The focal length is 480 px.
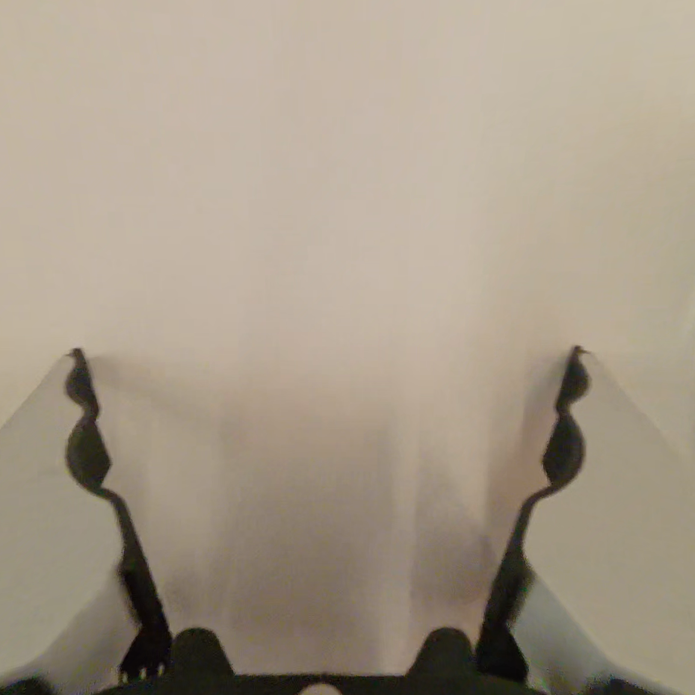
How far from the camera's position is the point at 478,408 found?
0.465ft

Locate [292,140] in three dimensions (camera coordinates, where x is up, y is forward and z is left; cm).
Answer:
(6.6, 16.1, 1.8)

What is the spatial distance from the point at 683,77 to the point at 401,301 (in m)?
0.120

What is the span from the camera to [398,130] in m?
0.163

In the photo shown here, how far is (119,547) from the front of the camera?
0.220 feet

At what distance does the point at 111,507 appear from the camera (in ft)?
0.240

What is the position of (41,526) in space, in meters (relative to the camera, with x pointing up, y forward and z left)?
(-0.027, 0.070, 0.047)

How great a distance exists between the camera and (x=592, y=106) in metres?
0.167

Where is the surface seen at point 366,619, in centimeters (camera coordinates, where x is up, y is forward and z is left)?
(-7.4, 12.6, -0.5)

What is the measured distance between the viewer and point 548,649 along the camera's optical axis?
65 mm

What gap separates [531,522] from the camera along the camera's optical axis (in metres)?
0.075

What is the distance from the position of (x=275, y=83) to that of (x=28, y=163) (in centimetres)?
8.4

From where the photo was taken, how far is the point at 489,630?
0.408 feet

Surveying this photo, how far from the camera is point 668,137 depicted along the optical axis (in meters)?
0.165
